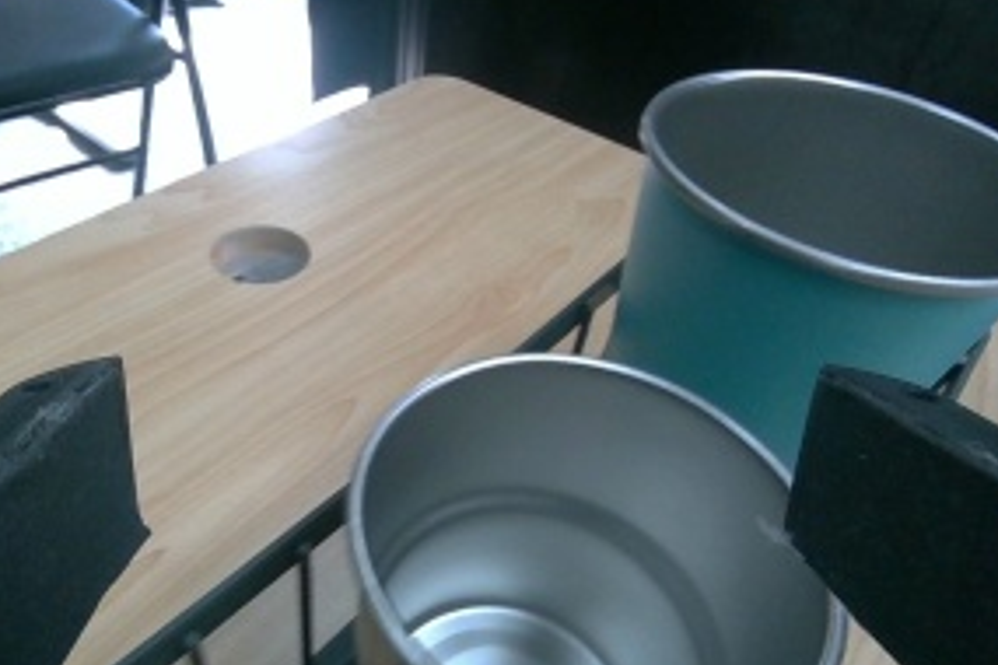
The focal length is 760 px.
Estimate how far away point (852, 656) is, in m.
0.251
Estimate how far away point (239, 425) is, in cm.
30.3
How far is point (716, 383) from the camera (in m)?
0.159
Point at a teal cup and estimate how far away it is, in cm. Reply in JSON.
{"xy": [772, 285], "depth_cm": 13.9}
